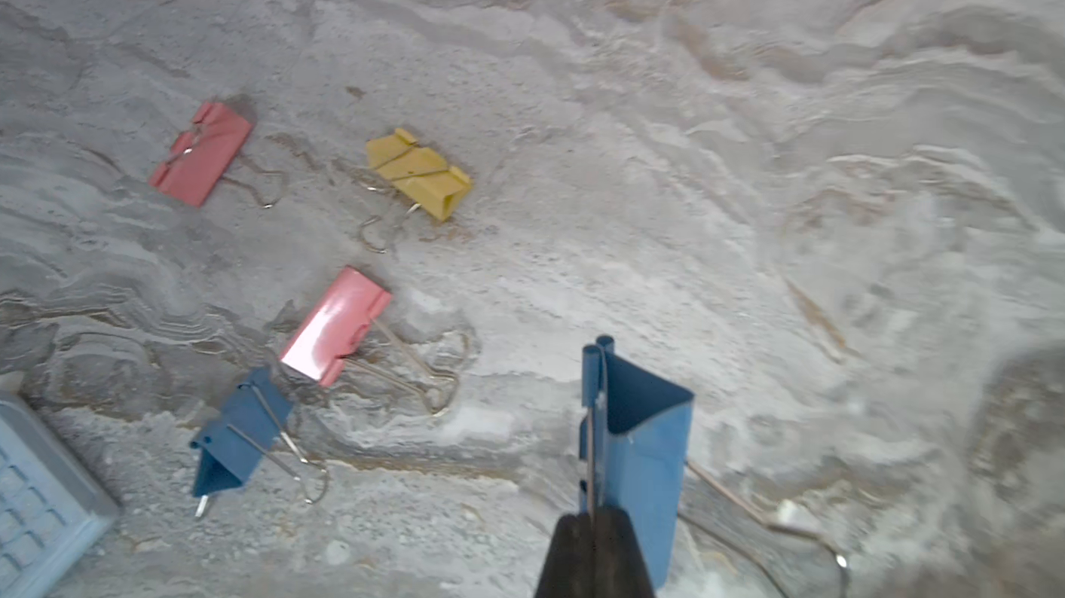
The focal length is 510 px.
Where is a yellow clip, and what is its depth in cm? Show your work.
Pixel: (411, 165)
Endpoints: (376, 139), (458, 201)
Span in pixels = sqrt((458 - 376)**2 + (201 - 139)**2) = 103 px
Physical span ~ 5.1 cm
Distance = focal length * physical span / span in pixels = 510 * 5.1 / 103 = 25.3 cm
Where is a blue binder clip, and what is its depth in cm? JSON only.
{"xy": [236, 441], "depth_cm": 20.6}
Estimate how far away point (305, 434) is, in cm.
24.1
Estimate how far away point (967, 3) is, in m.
0.328
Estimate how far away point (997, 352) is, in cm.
27.4
